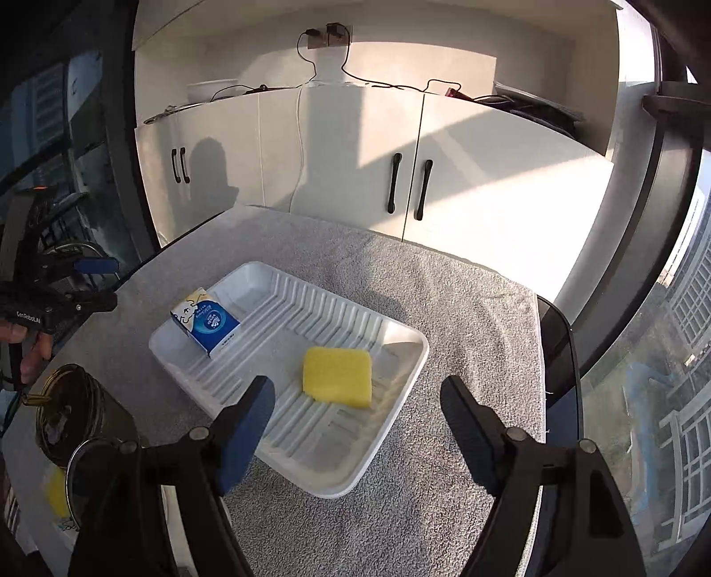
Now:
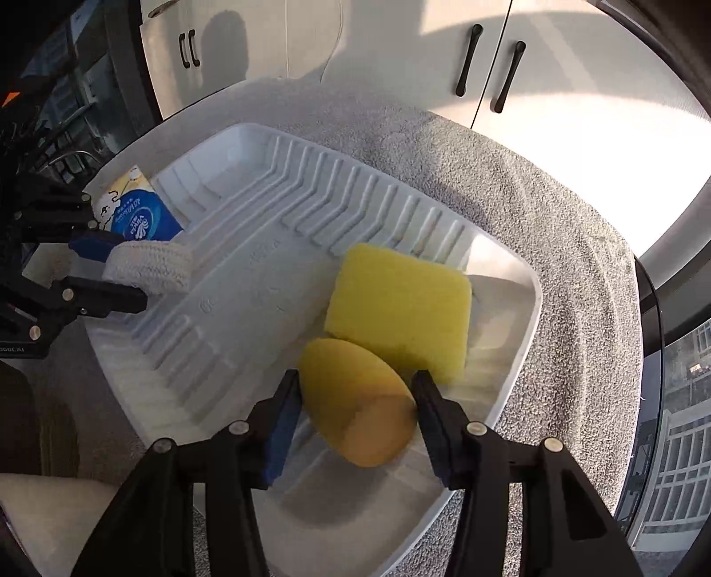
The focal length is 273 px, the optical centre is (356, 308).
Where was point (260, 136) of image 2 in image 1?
[266, 273]
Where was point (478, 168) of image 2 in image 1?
[400, 274]
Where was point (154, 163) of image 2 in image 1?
[185, 282]
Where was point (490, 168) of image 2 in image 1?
[408, 271]
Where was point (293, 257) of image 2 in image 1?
[296, 346]
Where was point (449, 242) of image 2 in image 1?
[376, 329]
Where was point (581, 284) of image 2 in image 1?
[473, 332]
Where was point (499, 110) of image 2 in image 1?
[420, 218]
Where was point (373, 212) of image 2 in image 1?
[335, 318]
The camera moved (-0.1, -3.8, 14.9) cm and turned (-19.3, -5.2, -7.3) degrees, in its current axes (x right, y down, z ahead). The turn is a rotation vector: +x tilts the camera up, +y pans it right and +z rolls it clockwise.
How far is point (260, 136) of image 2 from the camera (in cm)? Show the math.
Same point in image 1: (266, 273)
Lens distortion: too large to triangulate
Depth ≈ 18.7 cm
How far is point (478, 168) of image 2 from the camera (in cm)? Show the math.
Same point in image 1: (400, 274)
Lens distortion: too large to triangulate
Depth ≈ 22.6 cm
